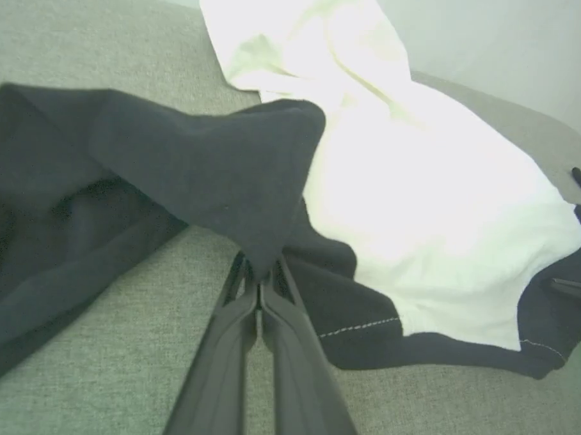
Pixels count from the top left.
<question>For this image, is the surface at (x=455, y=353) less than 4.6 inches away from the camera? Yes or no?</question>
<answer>no</answer>
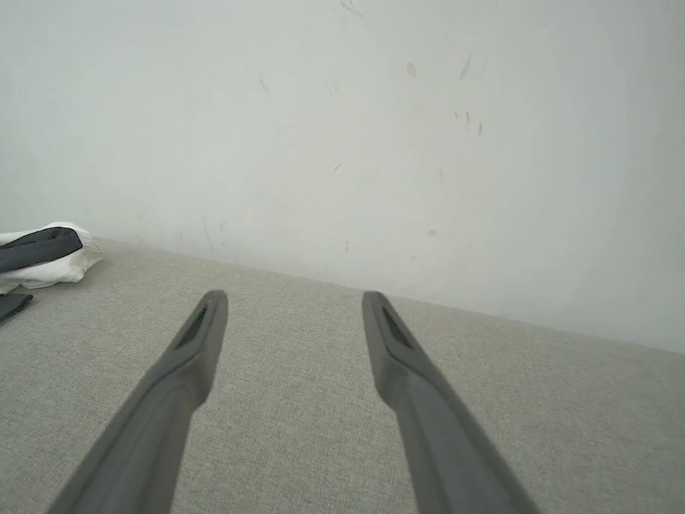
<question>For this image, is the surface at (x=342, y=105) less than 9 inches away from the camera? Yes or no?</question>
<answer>no</answer>
